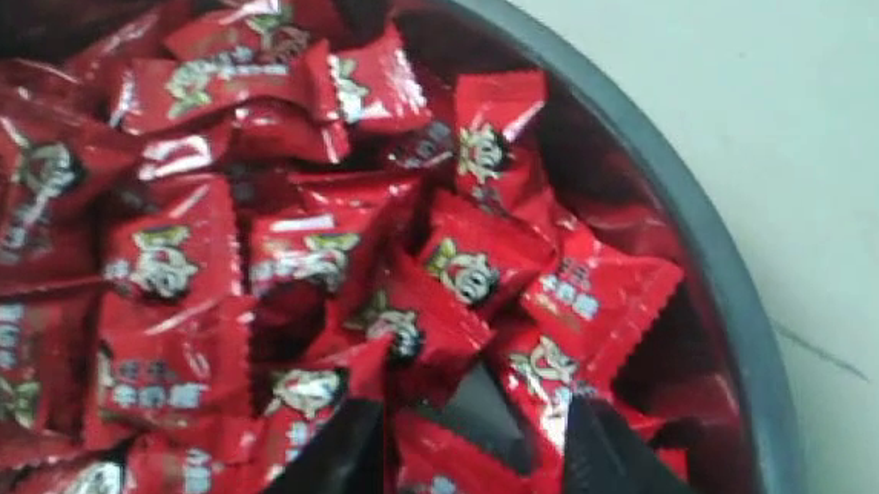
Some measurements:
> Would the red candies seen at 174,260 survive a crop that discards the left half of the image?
no
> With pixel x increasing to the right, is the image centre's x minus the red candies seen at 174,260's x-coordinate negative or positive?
positive
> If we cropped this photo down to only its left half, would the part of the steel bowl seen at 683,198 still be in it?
no
